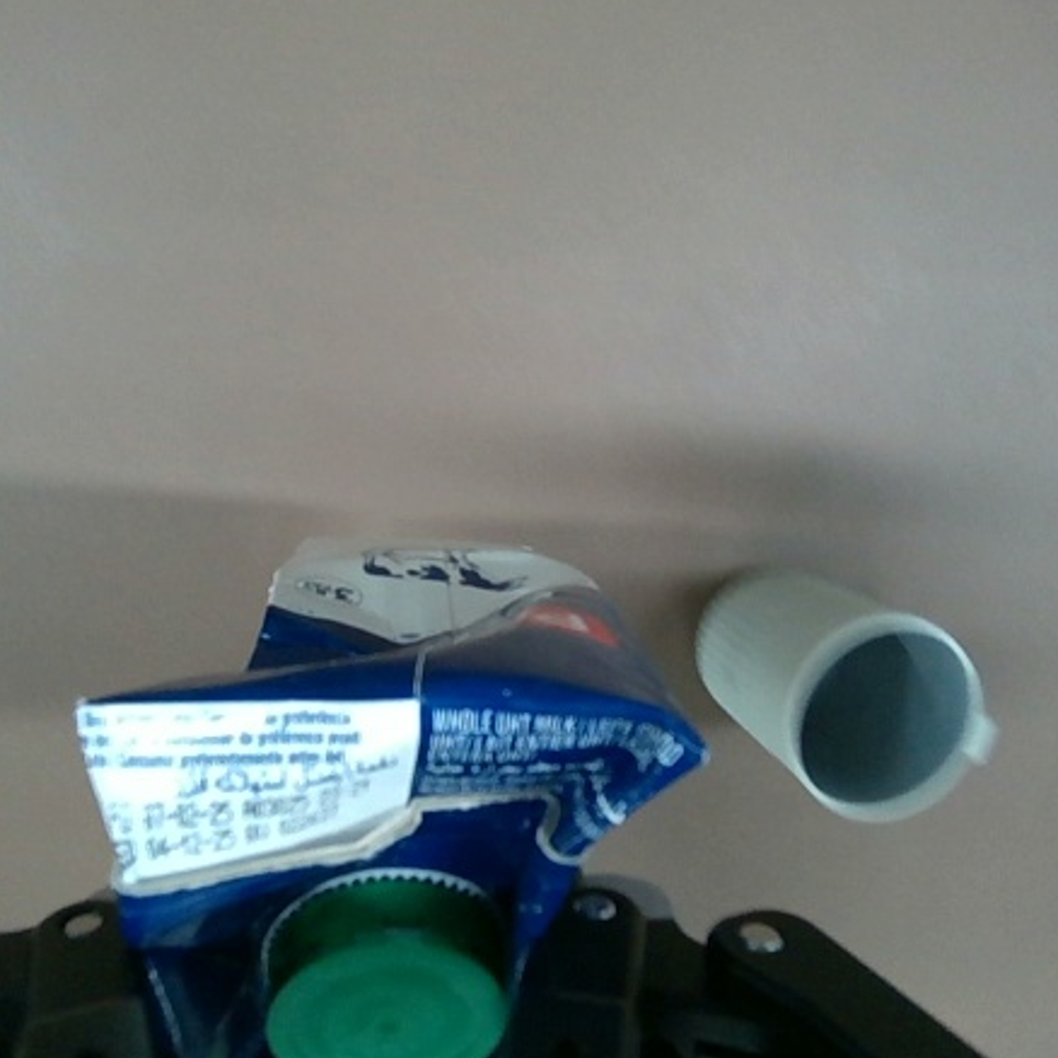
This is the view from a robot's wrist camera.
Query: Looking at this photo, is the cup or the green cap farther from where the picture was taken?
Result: Looks like the cup.
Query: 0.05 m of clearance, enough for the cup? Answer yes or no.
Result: No
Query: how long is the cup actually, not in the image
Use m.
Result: About 0.118 m, I think.
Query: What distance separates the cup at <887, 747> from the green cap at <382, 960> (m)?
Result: Around 0.345 m.
